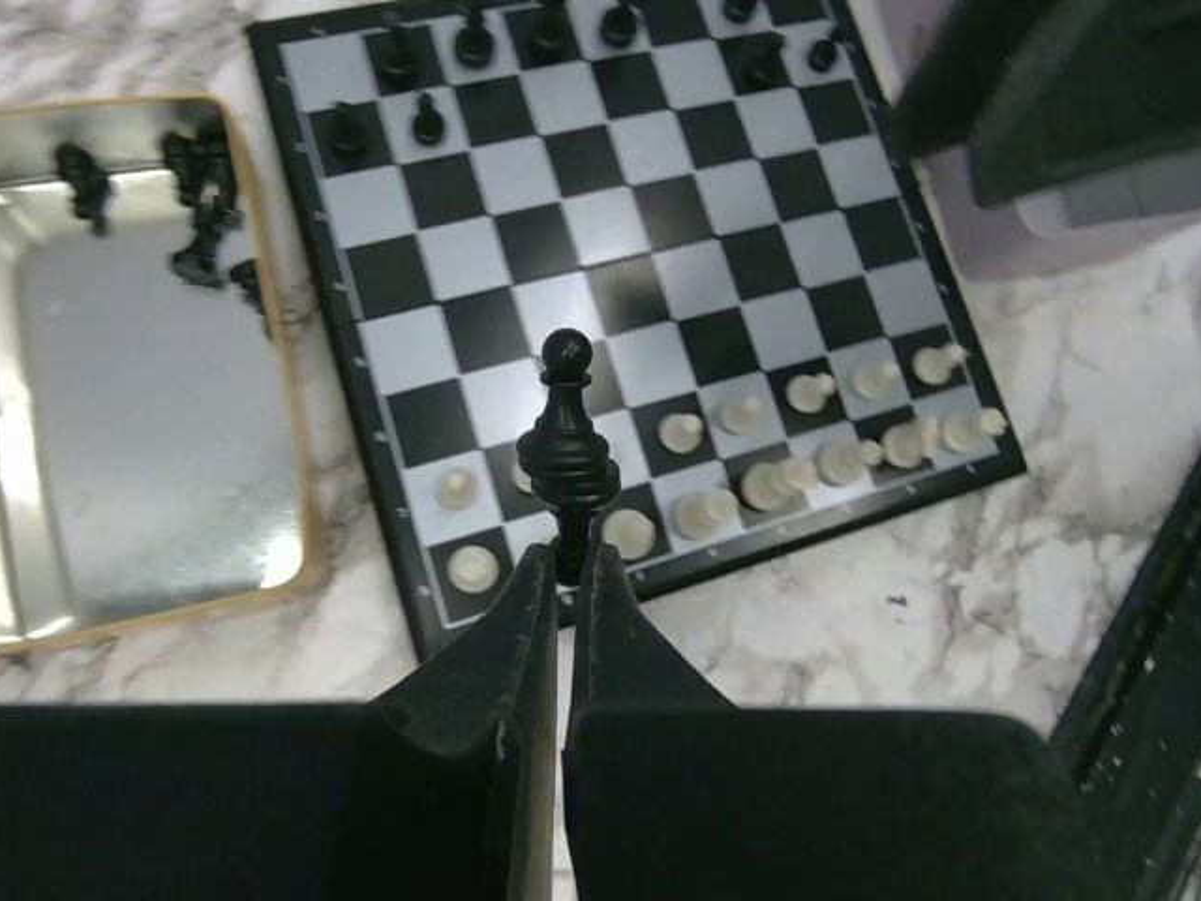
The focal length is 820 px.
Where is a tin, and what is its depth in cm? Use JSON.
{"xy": [92, 376], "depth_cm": 32.3}
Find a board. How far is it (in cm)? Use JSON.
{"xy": [637, 207], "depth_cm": 35.9}
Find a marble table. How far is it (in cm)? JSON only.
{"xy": [1012, 620], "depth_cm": 37.3}
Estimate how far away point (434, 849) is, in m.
0.046
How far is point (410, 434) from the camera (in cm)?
32.5
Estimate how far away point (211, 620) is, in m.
0.315
